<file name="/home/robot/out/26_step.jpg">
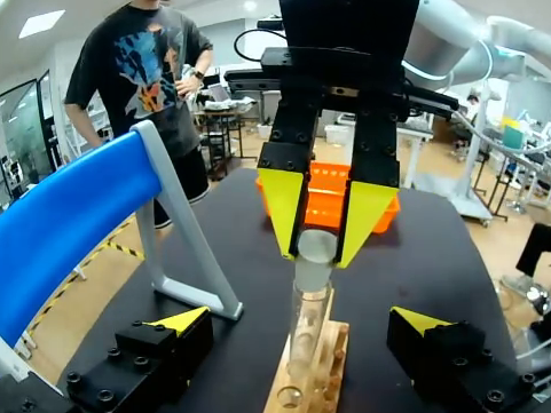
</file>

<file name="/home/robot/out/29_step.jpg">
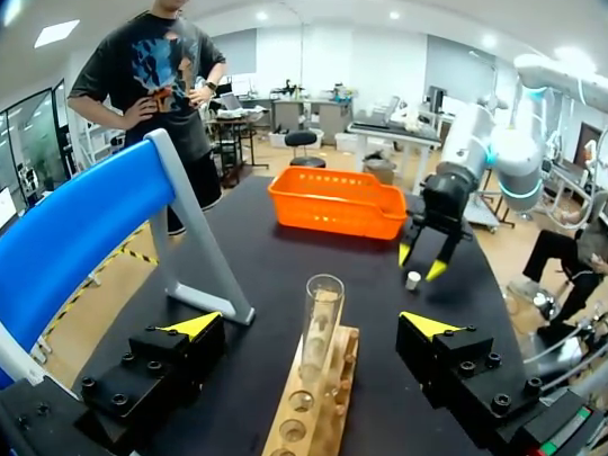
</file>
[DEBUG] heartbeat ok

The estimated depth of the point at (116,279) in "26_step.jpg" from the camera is 1.36 m.
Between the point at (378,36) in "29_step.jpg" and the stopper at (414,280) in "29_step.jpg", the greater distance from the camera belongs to the point at (378,36) in "29_step.jpg".
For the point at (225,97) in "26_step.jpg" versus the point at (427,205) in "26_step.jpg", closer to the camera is the point at (427,205) in "26_step.jpg".
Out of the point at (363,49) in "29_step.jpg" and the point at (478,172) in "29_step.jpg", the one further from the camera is the point at (363,49) in "29_step.jpg".
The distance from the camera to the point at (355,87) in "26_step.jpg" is 0.11 m.
